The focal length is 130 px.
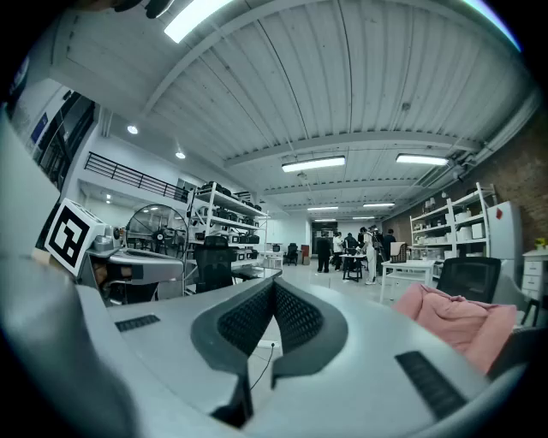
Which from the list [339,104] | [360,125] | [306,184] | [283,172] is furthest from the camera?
[306,184]

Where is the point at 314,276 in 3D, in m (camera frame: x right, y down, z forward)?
(1.323, 1.933, 3.895)

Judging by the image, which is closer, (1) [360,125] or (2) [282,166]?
(1) [360,125]

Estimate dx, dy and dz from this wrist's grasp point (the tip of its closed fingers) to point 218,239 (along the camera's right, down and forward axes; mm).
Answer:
(-727, 231, 1513)

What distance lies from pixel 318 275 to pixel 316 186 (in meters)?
2.910

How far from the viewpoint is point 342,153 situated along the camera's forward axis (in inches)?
90.60

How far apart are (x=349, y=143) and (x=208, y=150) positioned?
2.740 meters

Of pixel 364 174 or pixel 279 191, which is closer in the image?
pixel 364 174

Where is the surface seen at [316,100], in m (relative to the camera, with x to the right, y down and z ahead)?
(0.561, -1.560, 1.315)

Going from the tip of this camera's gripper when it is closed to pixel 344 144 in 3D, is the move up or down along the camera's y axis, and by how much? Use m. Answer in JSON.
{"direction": "up", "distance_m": 1.260}

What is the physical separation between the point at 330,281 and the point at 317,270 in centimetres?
143.7

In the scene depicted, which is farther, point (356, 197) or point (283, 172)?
point (356, 197)

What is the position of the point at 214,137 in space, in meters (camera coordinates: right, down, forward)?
(-1.123, -1.518, 2.072)

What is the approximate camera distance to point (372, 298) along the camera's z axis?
76.96 inches

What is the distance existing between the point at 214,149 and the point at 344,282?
4636mm

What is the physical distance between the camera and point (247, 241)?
9.784ft

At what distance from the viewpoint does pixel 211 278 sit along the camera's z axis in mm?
1418

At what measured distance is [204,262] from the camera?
1.407m

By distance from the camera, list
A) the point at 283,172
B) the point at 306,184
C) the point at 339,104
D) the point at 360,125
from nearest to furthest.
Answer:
the point at 339,104
the point at 360,125
the point at 283,172
the point at 306,184

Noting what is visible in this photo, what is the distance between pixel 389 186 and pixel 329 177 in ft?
5.964

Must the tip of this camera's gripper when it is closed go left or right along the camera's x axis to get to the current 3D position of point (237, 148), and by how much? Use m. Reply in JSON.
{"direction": "left", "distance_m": 0.739}

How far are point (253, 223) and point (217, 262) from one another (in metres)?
1.822

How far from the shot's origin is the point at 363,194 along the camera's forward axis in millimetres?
4181

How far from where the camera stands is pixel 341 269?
483.8cm

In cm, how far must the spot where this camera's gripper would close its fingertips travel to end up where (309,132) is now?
241.2

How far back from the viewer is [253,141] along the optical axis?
2211 mm

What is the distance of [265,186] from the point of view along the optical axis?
13.914ft
